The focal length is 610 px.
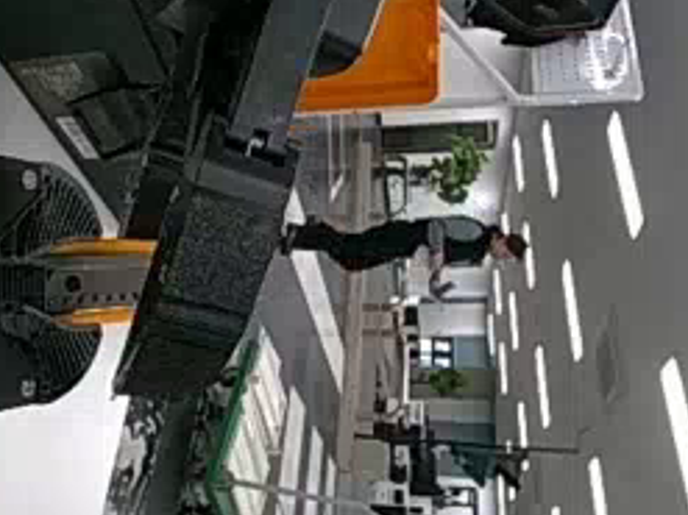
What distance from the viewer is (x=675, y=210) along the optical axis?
4558 millimetres

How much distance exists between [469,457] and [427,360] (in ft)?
19.948

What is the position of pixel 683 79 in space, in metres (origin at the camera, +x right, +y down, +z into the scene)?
(2.373, -1.251, 4.484)

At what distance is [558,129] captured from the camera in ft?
27.322

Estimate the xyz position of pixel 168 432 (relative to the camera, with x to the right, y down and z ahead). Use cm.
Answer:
(-72.1, 72.0, 240.4)

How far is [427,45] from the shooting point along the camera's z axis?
0.657 m

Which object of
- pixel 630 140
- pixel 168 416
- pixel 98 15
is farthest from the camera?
pixel 630 140

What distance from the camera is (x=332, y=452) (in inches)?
252.54

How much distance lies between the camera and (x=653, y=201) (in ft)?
16.303

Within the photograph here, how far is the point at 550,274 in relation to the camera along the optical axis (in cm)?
889.9

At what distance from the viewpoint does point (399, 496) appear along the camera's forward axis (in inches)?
357.28

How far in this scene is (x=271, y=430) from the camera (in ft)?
10.447

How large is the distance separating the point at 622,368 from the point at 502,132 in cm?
525.4

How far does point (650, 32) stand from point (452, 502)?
9504 millimetres

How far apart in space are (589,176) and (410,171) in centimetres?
310.9

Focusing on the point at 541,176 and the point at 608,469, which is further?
the point at 541,176

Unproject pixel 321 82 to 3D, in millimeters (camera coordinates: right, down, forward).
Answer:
(-27, -202, 704)

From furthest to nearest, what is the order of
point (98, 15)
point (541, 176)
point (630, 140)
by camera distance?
1. point (541, 176)
2. point (630, 140)
3. point (98, 15)

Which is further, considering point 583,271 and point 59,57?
point 583,271

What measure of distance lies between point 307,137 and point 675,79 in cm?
283.1

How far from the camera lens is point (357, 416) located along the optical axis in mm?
7154

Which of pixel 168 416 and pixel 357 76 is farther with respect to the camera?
pixel 168 416

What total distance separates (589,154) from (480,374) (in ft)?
21.445
